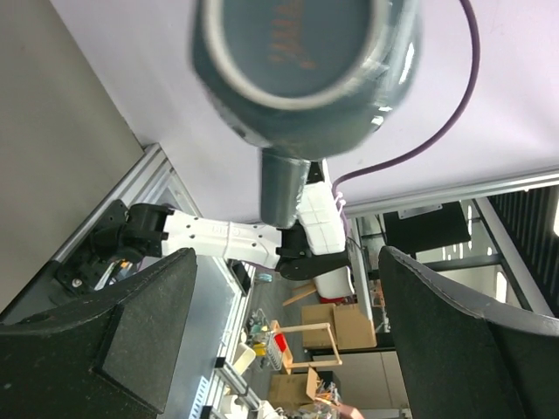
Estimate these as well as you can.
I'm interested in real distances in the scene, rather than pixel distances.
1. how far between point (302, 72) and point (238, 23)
2.1 cm
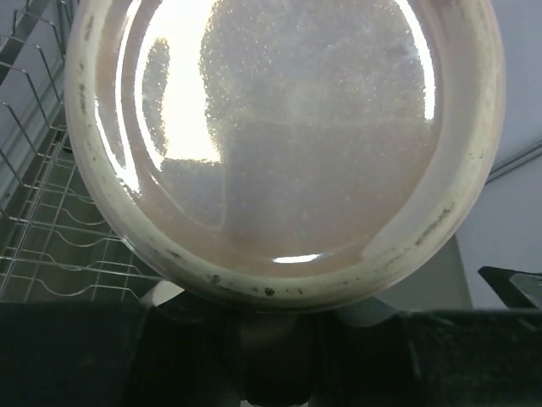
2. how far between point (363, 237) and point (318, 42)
5.0 cm
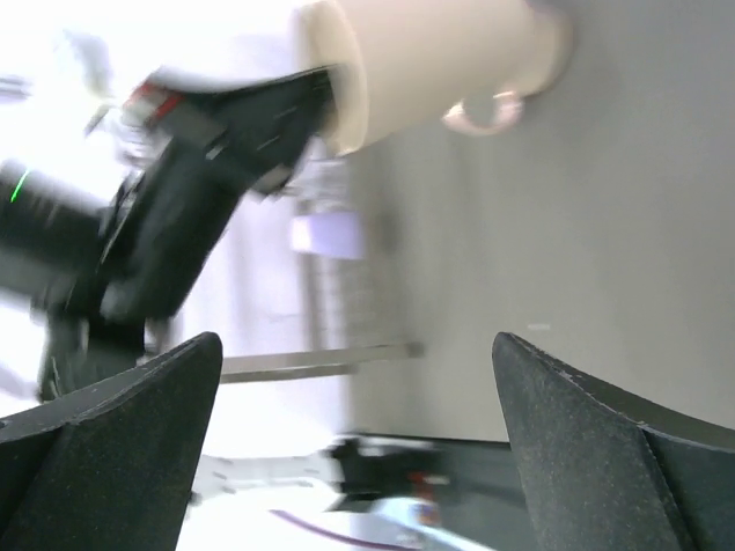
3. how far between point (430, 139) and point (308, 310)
49.9 cm
